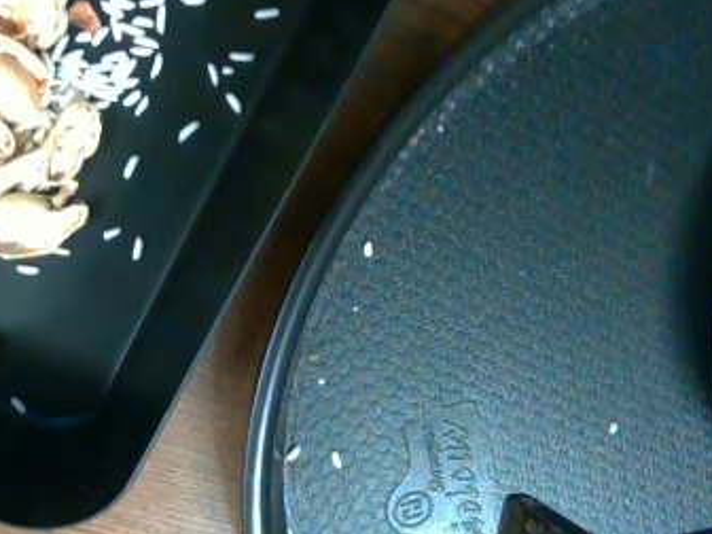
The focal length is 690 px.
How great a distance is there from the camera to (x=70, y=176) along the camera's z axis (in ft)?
0.60

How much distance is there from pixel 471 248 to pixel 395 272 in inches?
1.01

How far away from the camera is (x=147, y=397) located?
0.18 meters

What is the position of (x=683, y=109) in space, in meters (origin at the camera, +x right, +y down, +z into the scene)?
(0.100, -0.049, 0.238)

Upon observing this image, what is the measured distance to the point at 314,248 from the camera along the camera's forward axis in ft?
0.65

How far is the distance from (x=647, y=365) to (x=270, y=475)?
13.8cm

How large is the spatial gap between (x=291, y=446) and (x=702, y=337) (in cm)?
14.9

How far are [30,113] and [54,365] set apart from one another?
0.08 meters

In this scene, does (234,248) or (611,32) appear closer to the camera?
(234,248)

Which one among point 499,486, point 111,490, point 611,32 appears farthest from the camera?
point 499,486

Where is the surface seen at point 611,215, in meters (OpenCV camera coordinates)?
(0.080, -0.016, 0.240)

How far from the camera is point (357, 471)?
0.777 feet

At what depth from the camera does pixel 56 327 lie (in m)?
0.20

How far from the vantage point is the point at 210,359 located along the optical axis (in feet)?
0.70

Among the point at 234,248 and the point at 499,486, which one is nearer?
the point at 234,248

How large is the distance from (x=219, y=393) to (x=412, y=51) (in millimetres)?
119

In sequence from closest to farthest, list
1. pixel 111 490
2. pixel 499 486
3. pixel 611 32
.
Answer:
1. pixel 111 490
2. pixel 611 32
3. pixel 499 486

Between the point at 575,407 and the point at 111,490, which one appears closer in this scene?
the point at 111,490

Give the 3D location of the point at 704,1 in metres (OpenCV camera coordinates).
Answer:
(0.102, -0.079, 0.230)

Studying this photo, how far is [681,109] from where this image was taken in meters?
0.24

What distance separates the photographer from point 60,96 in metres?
0.18

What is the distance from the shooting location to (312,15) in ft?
0.63

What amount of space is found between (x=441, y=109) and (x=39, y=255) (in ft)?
0.41
